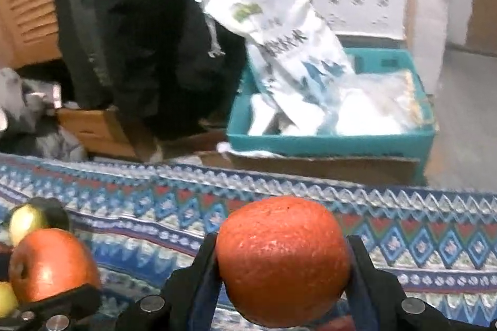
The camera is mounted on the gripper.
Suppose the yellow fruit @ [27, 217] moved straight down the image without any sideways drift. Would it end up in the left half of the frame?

Yes

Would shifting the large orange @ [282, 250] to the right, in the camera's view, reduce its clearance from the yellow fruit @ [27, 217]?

No

